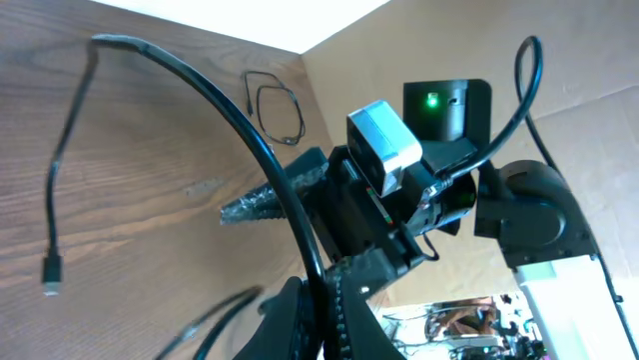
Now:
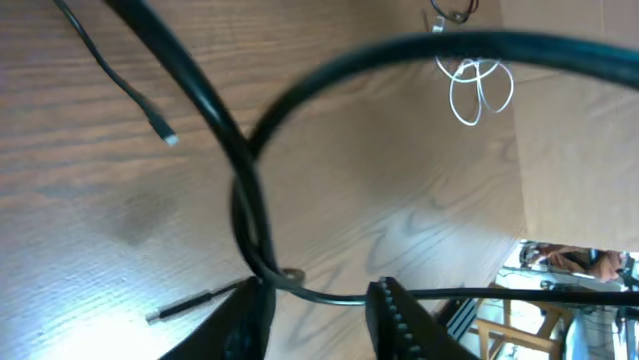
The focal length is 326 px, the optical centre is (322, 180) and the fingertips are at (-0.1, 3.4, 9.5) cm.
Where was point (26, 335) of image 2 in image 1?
out of view
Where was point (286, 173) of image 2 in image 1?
[135, 277]
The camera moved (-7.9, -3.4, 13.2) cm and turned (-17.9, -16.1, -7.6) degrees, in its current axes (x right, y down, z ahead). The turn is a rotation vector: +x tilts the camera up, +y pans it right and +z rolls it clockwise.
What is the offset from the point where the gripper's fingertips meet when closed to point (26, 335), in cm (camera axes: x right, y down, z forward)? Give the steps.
In image 1: out of view, so can't triangulate
Depth by eye ≈ 21.5 cm
Right of the camera ≈ -19.7 cm
Down from the camera ≈ 10.3 cm
From the fingertips = (right, down, depth) - fingertips = (-19.7, 10.3, 21.5) - (-0.1, 3.4, 9.5) = (-19.6, 6.9, 12.0) cm
Between the fingers? no
